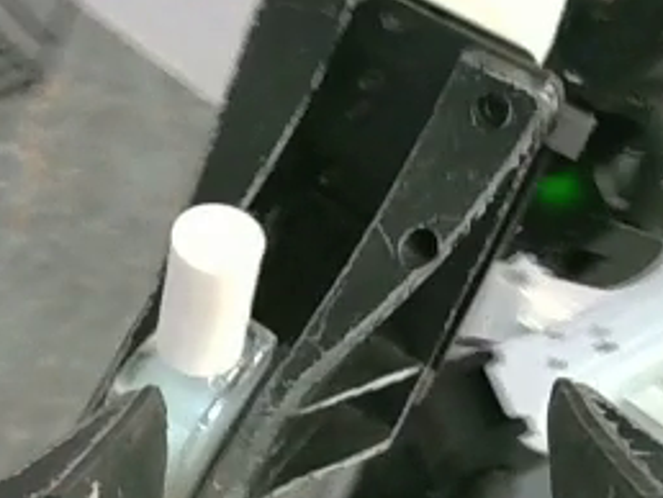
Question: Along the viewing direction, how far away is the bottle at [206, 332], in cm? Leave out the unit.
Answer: 17.8

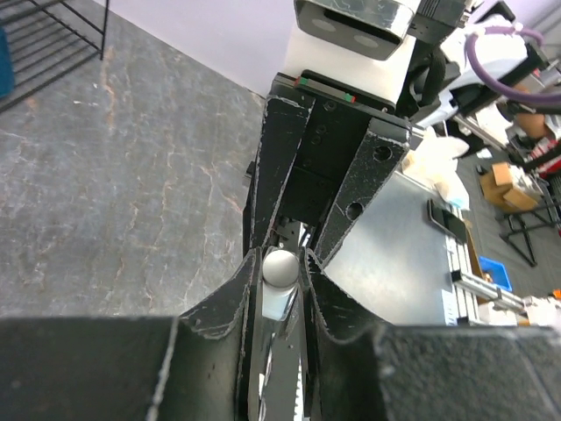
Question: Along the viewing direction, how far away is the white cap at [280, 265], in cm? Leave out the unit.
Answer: 13.6

